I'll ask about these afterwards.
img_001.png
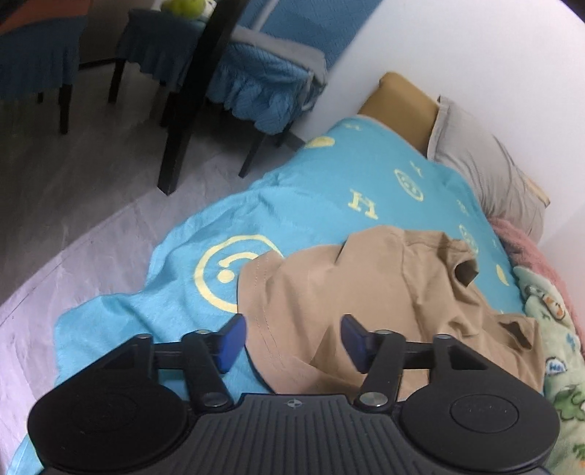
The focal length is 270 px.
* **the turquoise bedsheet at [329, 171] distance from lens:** 14 in
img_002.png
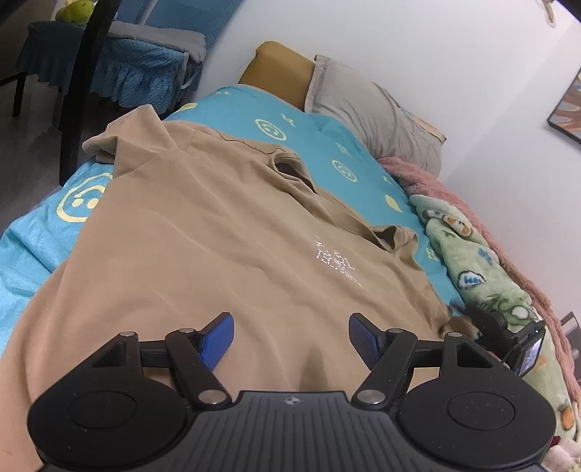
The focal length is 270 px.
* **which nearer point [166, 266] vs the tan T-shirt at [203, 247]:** point [166, 266]
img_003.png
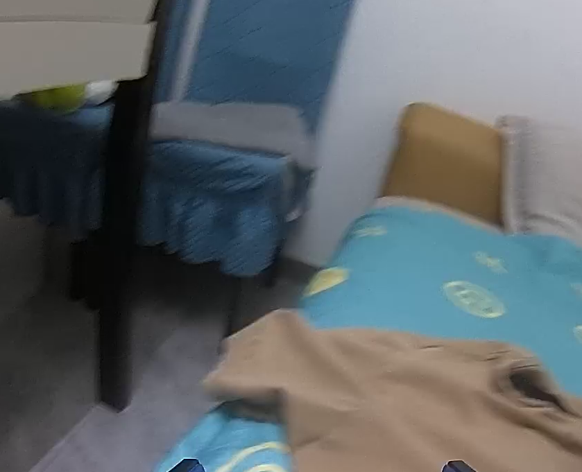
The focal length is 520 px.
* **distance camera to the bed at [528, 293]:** 28 in
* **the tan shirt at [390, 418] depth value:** 14 in
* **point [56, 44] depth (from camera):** 18 in
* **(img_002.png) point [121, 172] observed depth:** 9 in
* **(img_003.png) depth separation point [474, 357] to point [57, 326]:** 22 in
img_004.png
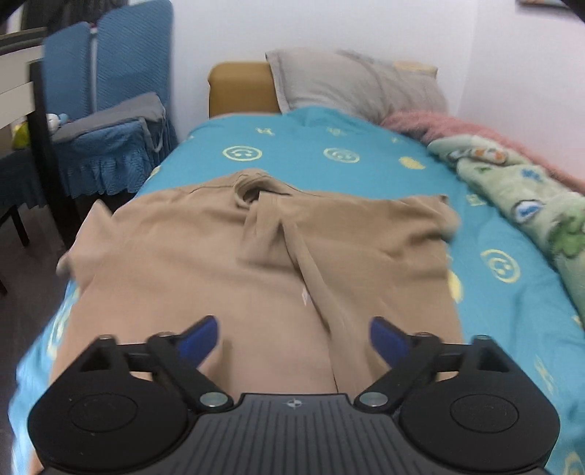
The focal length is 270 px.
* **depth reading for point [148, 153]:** 29 in
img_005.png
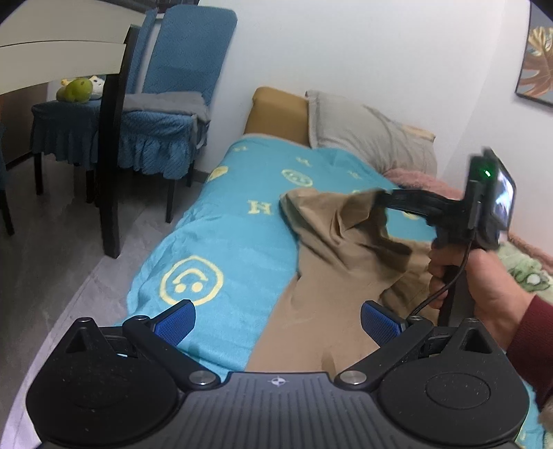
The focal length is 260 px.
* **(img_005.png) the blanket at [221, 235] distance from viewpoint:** 14 in
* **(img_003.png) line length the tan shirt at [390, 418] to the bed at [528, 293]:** 18 in
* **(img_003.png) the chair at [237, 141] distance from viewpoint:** 38 in
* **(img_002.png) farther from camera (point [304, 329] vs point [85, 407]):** point [304, 329]
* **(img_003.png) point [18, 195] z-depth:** 41 in
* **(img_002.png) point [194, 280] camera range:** 8 in
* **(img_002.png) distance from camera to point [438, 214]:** 28 in
